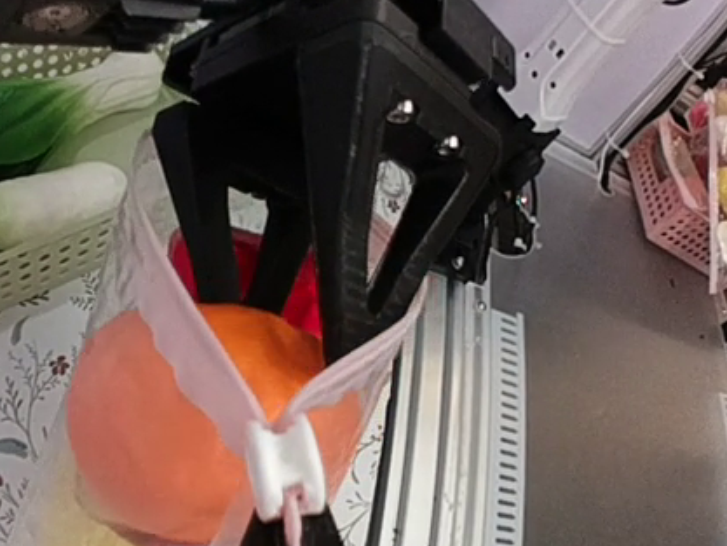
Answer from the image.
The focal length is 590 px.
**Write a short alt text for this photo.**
Black gripper reaching into a mesh bag

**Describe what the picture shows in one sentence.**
A black robotic gripper reaches into a sheer drawstring bag holding a round orange item, with baskets and vegetable-like items nearby.

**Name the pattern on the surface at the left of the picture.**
A white floral print

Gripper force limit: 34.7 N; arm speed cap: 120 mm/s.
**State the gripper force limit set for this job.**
34.7 N

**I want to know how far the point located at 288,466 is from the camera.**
0.085 m

